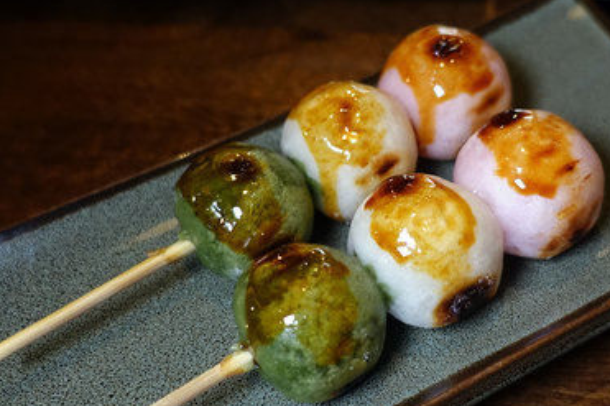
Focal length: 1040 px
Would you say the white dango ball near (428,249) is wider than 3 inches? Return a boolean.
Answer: false
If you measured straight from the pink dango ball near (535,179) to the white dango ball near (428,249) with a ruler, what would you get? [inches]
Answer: ~1.2 inches
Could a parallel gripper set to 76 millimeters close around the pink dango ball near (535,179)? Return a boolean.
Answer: true
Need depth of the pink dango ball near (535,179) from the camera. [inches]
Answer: ~8.9 inches
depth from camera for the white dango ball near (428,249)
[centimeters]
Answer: ~21.3 centimeters
